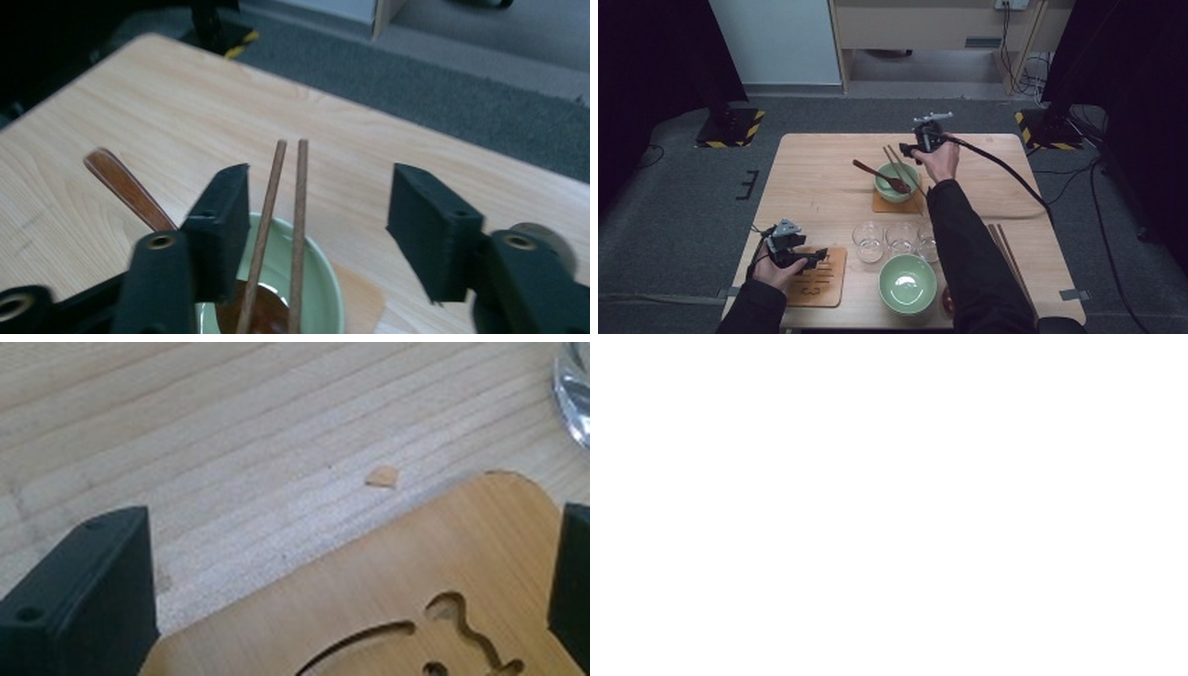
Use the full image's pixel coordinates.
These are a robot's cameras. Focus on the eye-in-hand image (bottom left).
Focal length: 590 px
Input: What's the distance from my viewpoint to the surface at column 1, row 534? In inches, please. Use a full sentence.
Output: From the lens, the surface at column 1, row 534 is about 5 in away.
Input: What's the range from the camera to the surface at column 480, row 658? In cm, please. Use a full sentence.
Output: Along the camera's viewing axis, the surface at column 480, row 658 is 13 cm out.
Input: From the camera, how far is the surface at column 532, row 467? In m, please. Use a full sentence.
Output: In this image, the depth of the surface at column 532, row 467 is roughly 0.17 m.
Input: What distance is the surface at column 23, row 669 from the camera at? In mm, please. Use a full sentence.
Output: The depth of the surface at column 23, row 669 is 64 mm.
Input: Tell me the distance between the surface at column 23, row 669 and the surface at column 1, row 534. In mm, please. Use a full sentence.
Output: Measured in 3D, the distance from the surface at column 23, row 669 to the surface at column 1, row 534 is 82 mm.
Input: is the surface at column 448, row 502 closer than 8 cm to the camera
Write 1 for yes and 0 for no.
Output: 0
